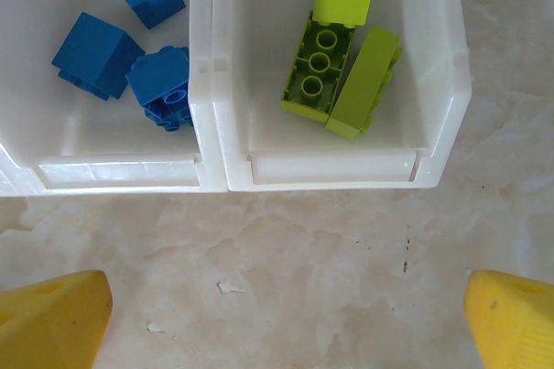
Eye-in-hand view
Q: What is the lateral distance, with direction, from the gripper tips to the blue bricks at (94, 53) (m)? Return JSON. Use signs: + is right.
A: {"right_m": -0.116}
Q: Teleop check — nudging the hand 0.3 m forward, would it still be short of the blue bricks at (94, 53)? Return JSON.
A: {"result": false}
